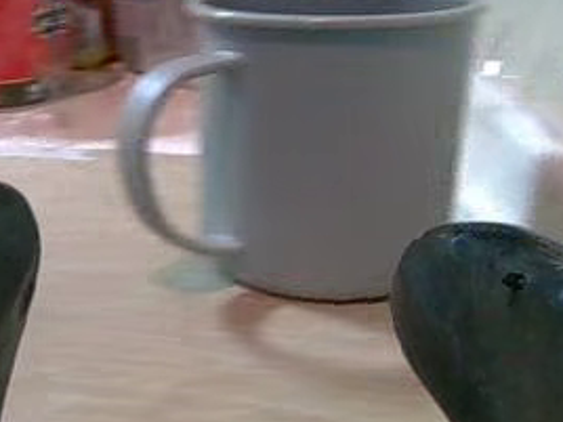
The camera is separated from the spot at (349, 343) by 21.8 centimetres.
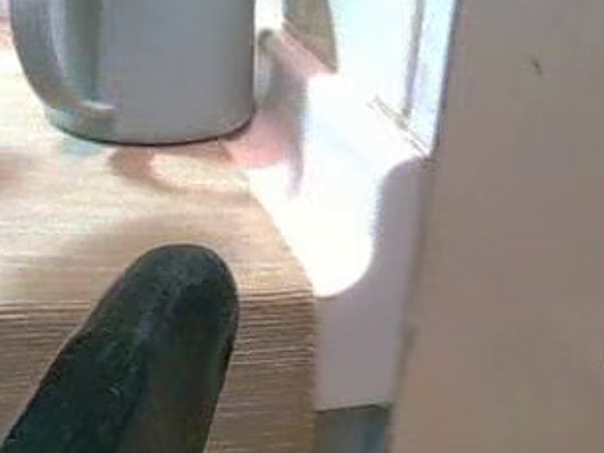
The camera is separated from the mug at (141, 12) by 26.1 centimetres.
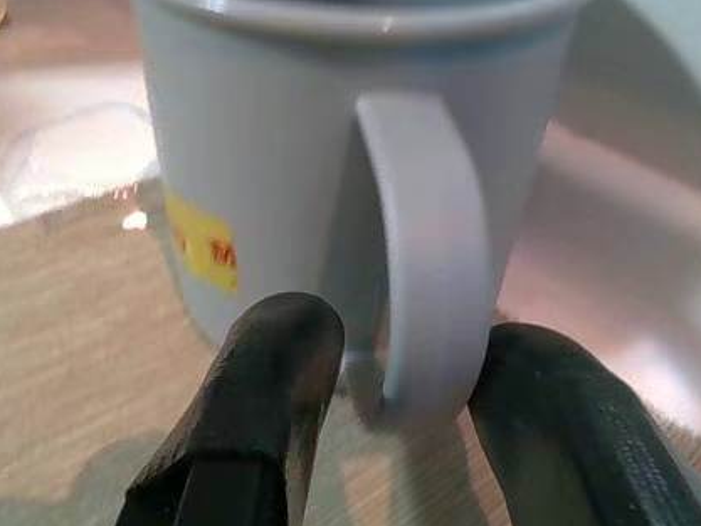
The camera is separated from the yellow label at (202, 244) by 12.3 centimetres.
